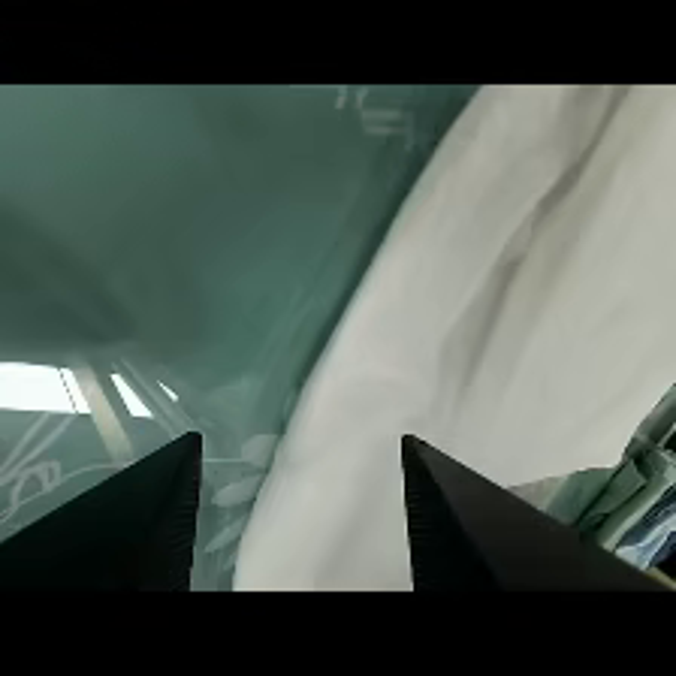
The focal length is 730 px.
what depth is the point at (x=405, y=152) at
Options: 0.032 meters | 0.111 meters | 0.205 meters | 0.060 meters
0.205 meters
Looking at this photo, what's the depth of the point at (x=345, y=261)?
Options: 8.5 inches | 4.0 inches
8.5 inches
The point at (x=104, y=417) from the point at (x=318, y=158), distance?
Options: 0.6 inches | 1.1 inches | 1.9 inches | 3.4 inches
3.4 inches
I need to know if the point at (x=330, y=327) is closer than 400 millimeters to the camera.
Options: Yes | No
Yes
